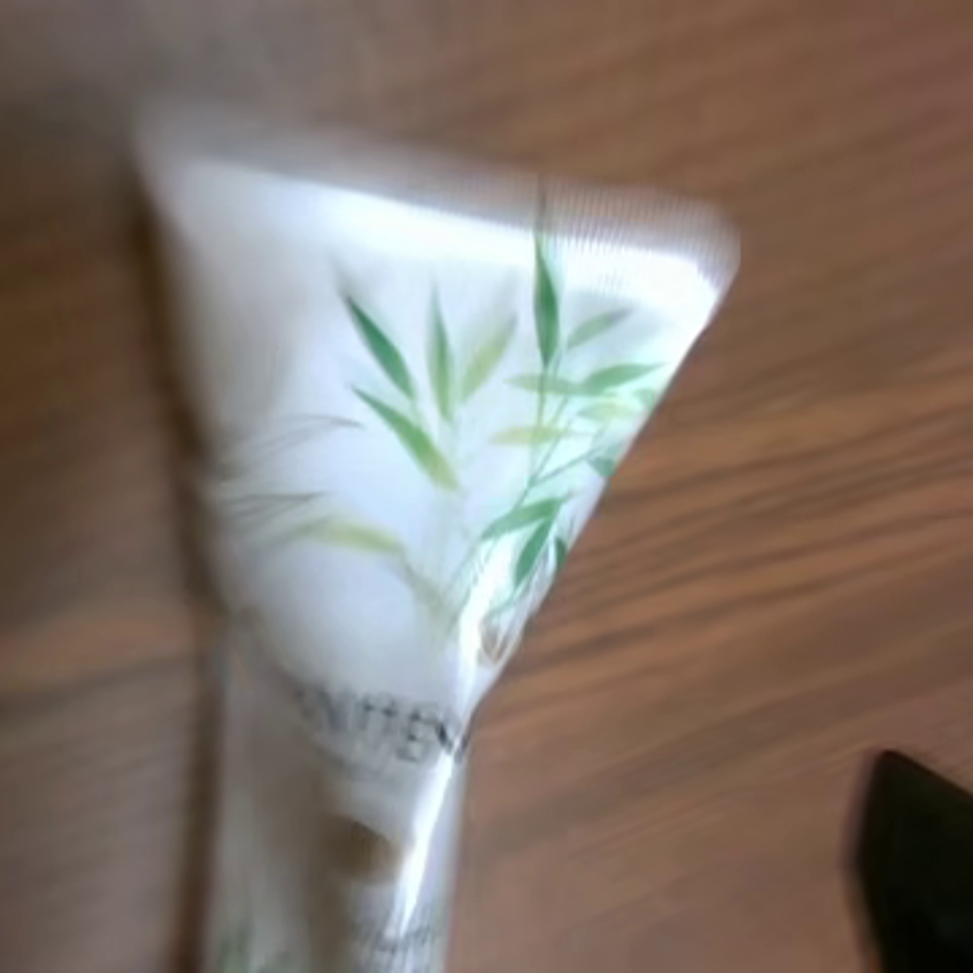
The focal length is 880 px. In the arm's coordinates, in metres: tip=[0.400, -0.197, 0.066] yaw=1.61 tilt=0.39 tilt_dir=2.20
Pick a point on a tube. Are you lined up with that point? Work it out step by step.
Tube: pixel (444, 312)
Spot straight below the gripper: (272, 594)
Error right in the picture ≈ 0.030 m
Error up in the picture ≈ 0.049 m
Picture right, in the arm's axes = (cos(yaw), sin(yaw)) = (cos(1.61), sin(1.61)) = (-0.039, 0.999)
Picture up, in the arm's axes = (-sin(yaw), cos(yaw)) = (-0.999, -0.039)
Move = error right × picture right + error up × picture up = 0.030 × (-0.039, 0.999) + 0.049 × (-0.999, -0.039) = (-0.050, 0.028) m
Goal = tip + move = (0.400, -0.197) + (-0.050, 0.028) = (0.350, -0.169) m
Distance to move = √((-0.050)² + 0.028²) = 0.057 m
Lined up (within 0.02 m)? 0.057 ≥ 0.02, so no
